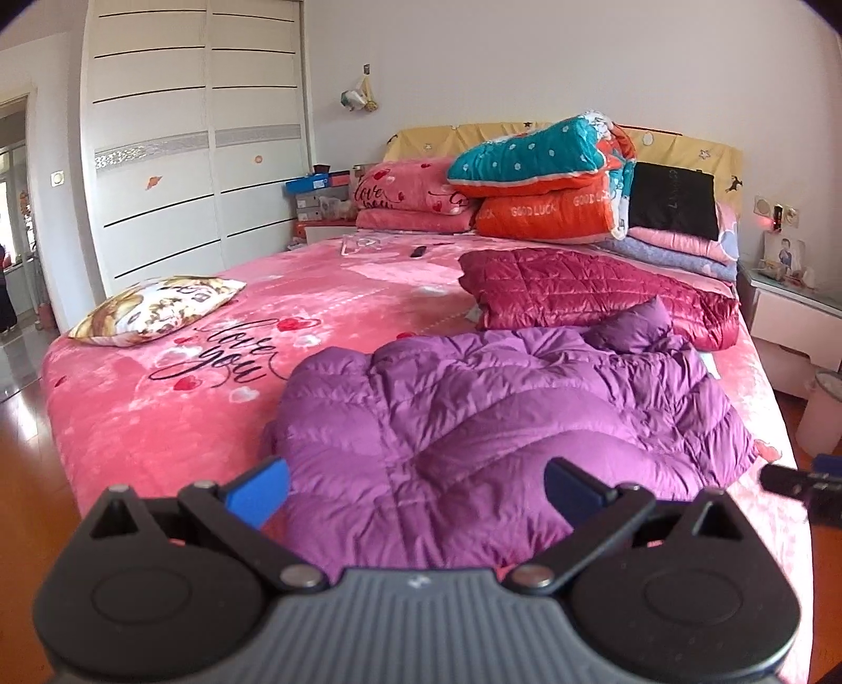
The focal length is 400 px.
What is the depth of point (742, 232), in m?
1.227
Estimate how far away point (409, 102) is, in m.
1.879
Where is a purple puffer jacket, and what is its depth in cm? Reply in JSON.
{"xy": [419, 447], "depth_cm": 33.9}
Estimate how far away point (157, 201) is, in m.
1.645
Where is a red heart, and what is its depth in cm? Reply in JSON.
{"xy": [288, 324], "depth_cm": 73.5}
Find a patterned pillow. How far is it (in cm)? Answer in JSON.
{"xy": [150, 310], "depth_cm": 65.7}
